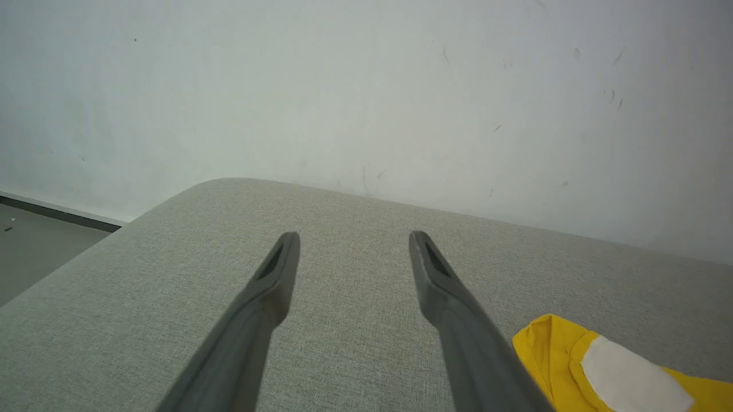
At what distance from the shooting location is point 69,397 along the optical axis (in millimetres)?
189

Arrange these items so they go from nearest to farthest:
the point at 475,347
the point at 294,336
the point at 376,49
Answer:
the point at 475,347 → the point at 294,336 → the point at 376,49

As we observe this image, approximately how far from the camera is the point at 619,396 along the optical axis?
189mm

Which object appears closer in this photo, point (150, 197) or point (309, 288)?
point (309, 288)

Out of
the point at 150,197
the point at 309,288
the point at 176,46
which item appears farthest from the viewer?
the point at 150,197

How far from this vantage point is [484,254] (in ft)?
1.171

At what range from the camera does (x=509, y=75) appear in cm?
47.7

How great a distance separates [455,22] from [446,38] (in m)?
0.026

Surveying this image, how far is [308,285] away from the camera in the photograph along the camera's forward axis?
11.28 inches

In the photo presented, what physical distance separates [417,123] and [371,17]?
20.0 cm

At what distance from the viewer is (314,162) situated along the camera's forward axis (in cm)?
64.3

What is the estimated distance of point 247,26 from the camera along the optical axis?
1.745 ft

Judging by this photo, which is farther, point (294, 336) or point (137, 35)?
point (137, 35)

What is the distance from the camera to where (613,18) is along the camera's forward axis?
40.9 centimetres

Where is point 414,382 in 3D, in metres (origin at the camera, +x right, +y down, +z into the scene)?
(0.037, 0.139, 0.210)

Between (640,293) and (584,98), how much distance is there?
322mm

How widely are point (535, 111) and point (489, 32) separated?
156 millimetres

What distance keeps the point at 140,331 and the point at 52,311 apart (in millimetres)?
106

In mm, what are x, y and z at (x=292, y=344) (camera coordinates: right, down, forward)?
(-59, 121, 230)

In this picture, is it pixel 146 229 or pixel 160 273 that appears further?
pixel 146 229

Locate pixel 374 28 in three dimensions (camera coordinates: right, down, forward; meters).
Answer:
(0.017, -0.294, 0.489)

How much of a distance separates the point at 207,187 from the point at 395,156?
1.194 ft

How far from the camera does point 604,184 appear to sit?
0.523 meters
